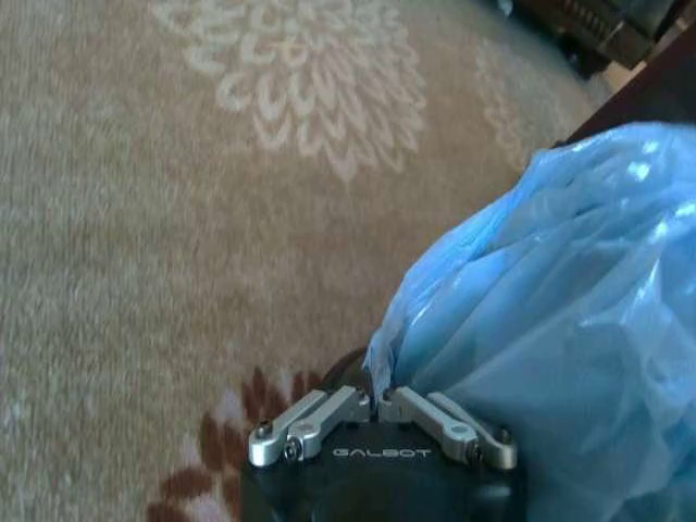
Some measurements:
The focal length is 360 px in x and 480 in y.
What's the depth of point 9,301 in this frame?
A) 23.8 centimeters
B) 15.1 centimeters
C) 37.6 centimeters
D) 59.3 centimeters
A
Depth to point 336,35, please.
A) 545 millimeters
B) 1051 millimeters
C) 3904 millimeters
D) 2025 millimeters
A
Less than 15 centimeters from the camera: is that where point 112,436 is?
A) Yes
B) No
B
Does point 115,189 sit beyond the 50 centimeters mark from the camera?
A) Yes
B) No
B
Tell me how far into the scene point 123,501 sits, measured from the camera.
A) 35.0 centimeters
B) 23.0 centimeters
B
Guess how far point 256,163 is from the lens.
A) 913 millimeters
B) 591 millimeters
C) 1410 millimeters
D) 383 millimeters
D
